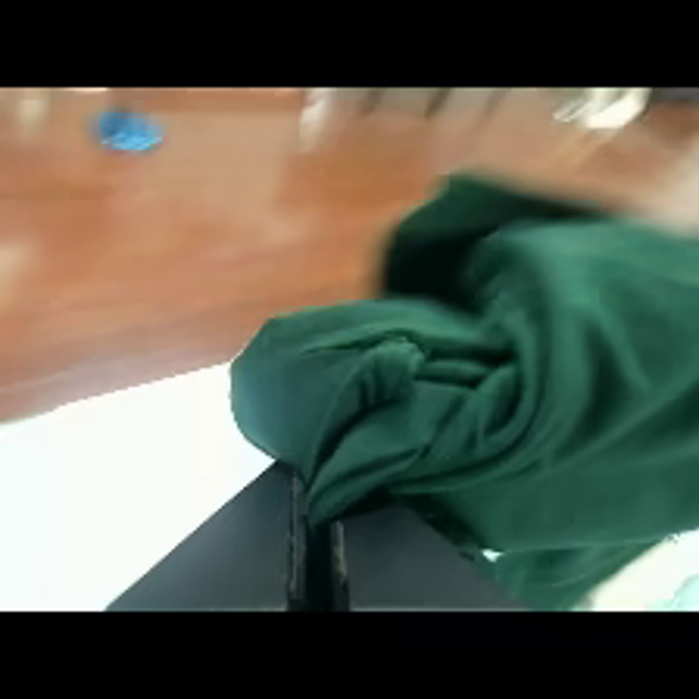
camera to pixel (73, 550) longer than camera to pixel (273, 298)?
No
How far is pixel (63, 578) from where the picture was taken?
68.9 cm
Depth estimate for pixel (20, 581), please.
67.4 cm
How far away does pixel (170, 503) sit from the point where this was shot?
77.7 cm
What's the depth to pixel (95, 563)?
70.8 cm
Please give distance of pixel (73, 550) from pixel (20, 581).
5.4 cm
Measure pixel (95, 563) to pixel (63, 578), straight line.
3.1 cm
